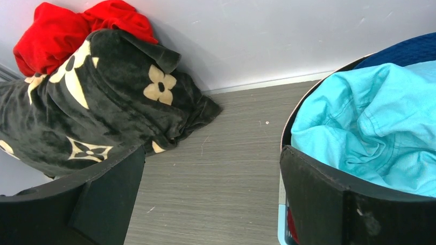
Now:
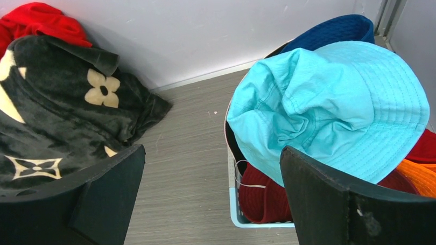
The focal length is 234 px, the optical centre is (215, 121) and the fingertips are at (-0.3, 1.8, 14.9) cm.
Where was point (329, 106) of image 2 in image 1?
[422, 132]
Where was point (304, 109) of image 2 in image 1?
[388, 132]
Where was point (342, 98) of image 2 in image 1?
out of view
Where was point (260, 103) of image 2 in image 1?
[329, 118]
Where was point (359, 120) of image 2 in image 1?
out of view
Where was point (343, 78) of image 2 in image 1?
out of view
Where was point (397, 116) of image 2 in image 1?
out of view
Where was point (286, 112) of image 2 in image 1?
[362, 132]
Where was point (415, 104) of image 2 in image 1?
out of view
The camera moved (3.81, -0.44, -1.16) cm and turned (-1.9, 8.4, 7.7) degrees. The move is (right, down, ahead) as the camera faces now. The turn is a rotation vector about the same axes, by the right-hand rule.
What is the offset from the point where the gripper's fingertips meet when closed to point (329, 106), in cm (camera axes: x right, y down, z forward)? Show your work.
Match in image 1: (422, 132)
Lens distortion: small
Without the rotation = (422, 132) rotated by (1.9, -8.4, -7.7) degrees = (367, 101)
Disparity in x = 367 - 329 = 38 px
Pixels from centre = 367 - 215 = 152 px
Depth = (focal length · move right - pixels from centre · move ahead) / disparity = (234 · 3.81 - 152 · (-1.16)) / 38 = (891.54 - (-176.32)) / 38 = 1067.86 / 38 = 28.1 cm
Right of the camera ≈ 13.9 cm
Down from the camera ≈ -1.9 cm
Offset = (right, down, depth) - fingertips = (13.9, -1.9, 28.1) - (-0.3, 1.8, 14.9) = (14.2, -3.7, 13.2) cm
Between the fingers? no
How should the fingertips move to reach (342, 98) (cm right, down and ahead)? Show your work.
Match in image 1: out of view, so can't triangulate
Estimated depth ≈ 26.7 cm
Right of the camera ≈ 14.7 cm
Down from the camera ≈ -2.7 cm
Offset = (right, down, depth) - fingertips = (14.7, -2.7, 26.7) - (-0.3, 1.8, 14.9) = (15.0, -4.5, 11.8) cm
Between the fingers? no
